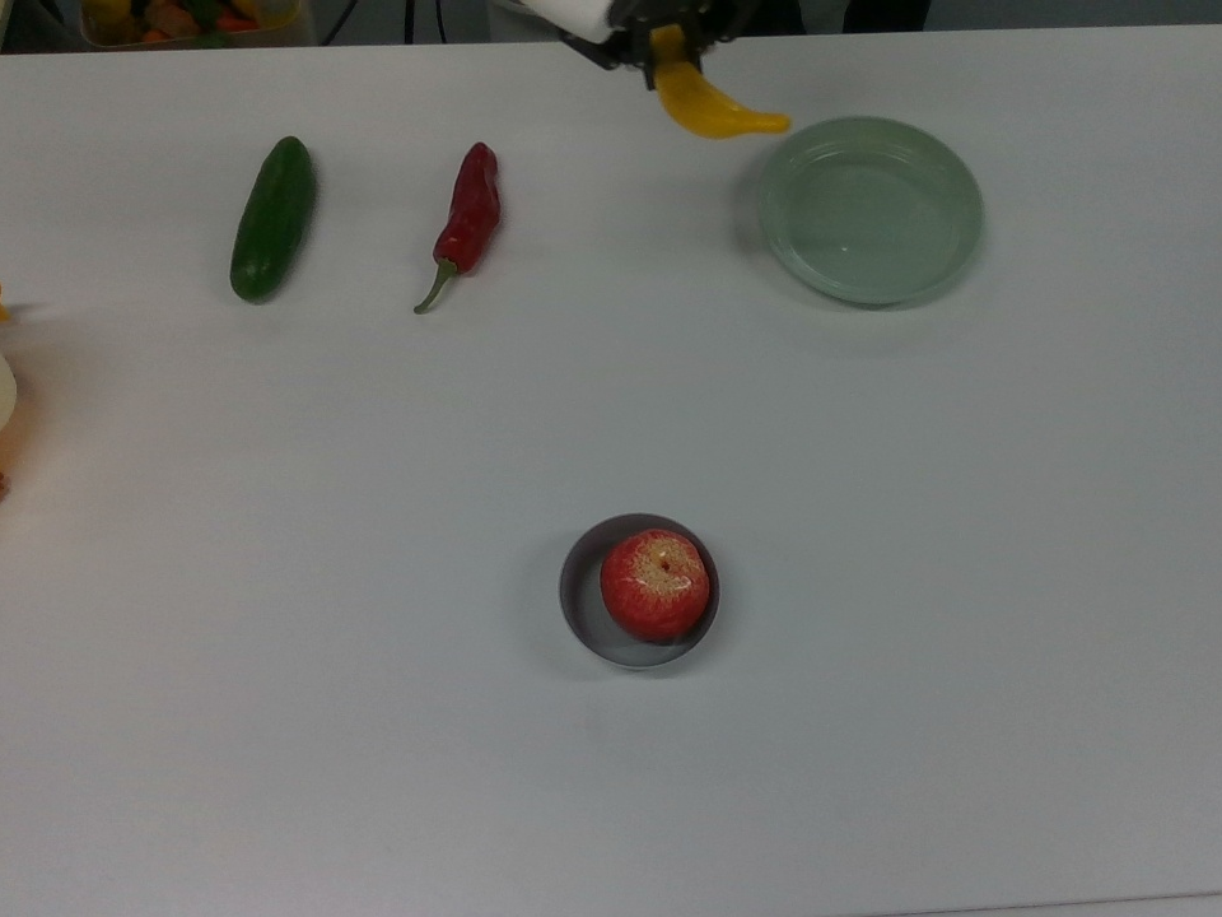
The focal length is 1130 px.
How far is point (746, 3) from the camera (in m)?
0.718
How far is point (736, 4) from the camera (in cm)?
71.9
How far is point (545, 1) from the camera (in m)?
0.600
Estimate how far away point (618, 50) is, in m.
0.758
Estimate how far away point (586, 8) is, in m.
0.594
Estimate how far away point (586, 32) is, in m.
0.601
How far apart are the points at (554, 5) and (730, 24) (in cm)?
18.1
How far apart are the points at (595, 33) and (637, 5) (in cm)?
7.2
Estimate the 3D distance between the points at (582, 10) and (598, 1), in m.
0.010
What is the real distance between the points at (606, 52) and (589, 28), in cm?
15.8
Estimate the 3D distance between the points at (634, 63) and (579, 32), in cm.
16.6
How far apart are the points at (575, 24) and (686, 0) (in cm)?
10.3
